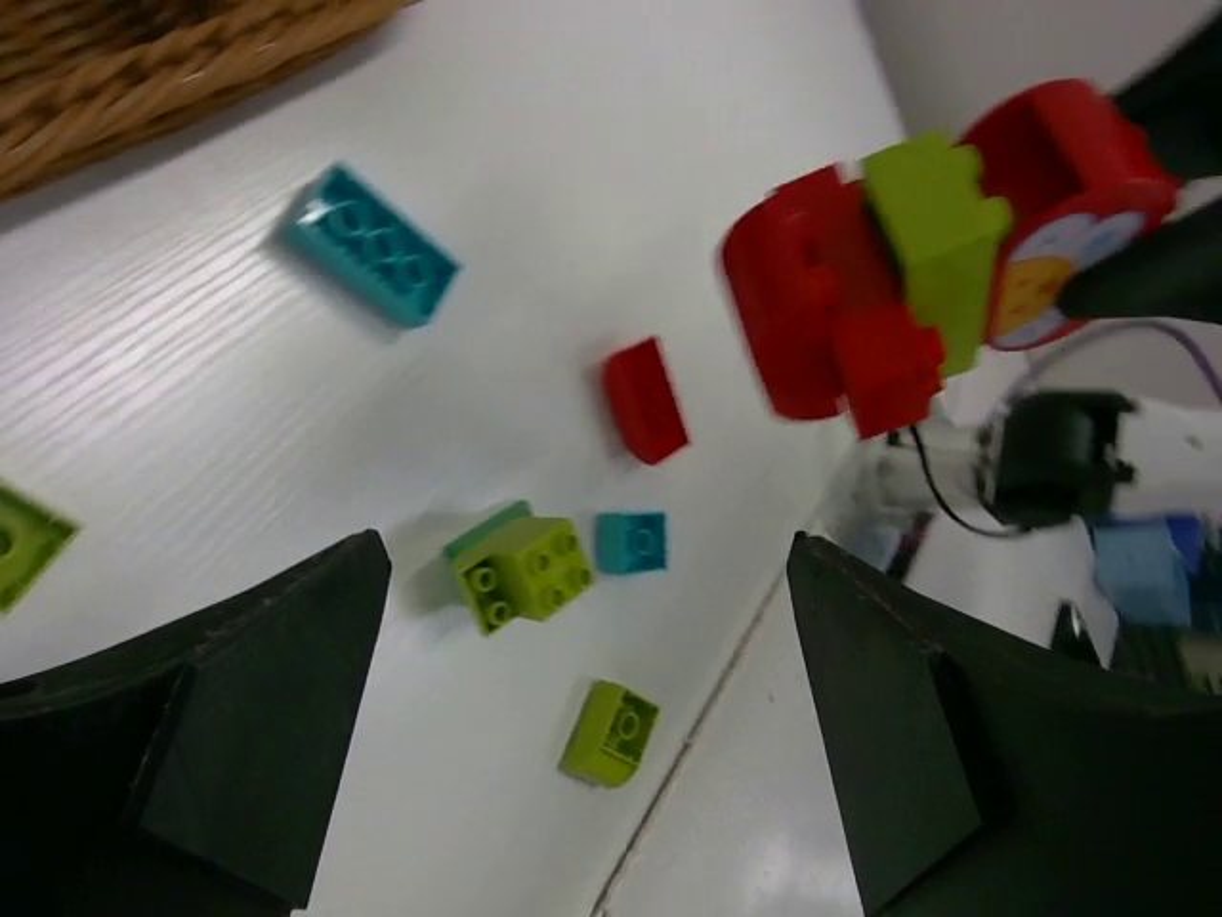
Prompt: A tight bounding box around the yellow-green brick @ <608, 734> must grow to also include the long cyan brick @ <367, 241>. Which side edge has to be pushed outward, the left or right one?
Response: Left.

Prompt: If you traced a finger across the picture starting from its left side, would it hit the yellow-green brick @ <608, 734> after the long cyan brick @ <367, 241>?
Response: Yes.

Prompt: If this image loads line by line from the bottom up, which of the long cyan brick @ <367, 241> or the red brick @ <648, 400> appears on screen first?
Response: The red brick.

